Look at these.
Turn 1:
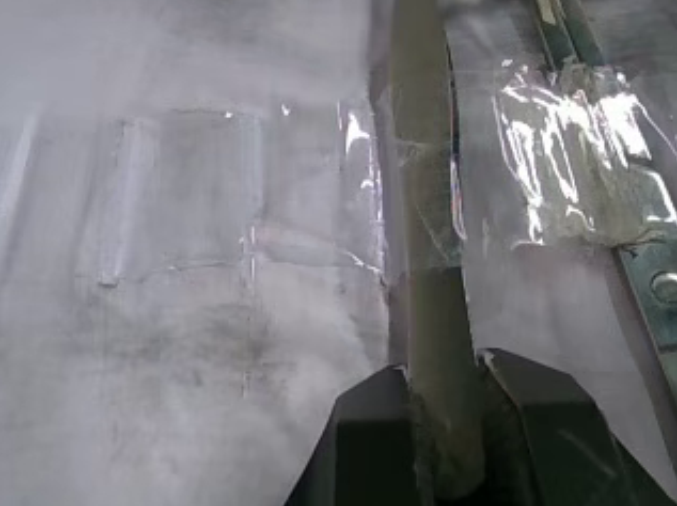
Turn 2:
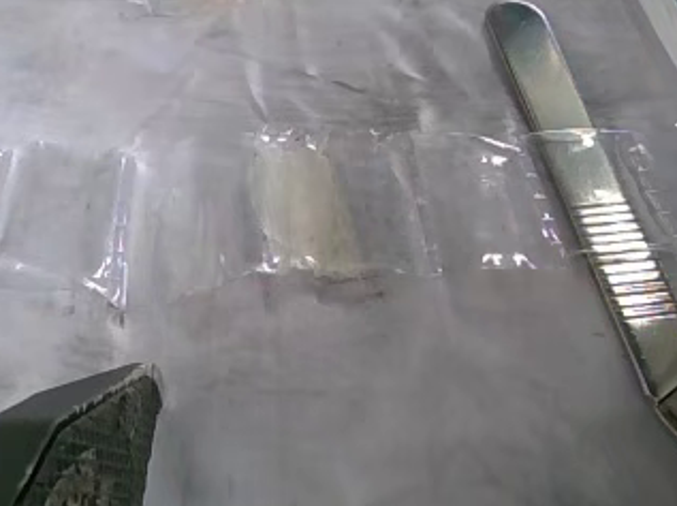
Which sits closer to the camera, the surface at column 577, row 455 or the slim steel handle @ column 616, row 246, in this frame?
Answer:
the surface at column 577, row 455
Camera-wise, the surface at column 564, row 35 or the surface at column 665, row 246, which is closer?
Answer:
the surface at column 665, row 246
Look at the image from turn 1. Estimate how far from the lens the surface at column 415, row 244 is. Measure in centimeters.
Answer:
11.3 centimeters
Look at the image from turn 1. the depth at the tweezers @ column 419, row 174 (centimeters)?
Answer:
12.0 centimeters
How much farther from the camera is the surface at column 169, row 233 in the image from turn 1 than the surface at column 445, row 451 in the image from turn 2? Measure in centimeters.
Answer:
2.3 centimeters
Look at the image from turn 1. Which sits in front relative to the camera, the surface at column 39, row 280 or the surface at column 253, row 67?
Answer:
the surface at column 39, row 280
